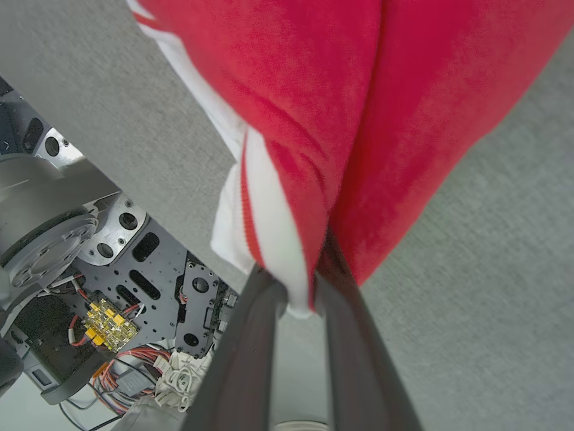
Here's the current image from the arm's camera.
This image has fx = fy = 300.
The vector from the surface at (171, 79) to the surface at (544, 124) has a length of 14 cm.
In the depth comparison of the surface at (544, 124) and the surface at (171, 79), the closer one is the surface at (544, 124).
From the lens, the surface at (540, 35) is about 8 cm away.
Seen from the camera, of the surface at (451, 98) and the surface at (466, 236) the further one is the surface at (466, 236).
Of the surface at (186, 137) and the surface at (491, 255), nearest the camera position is the surface at (491, 255).
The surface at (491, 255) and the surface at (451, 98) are 6 cm apart.
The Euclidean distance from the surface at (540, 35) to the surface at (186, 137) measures 14 cm.
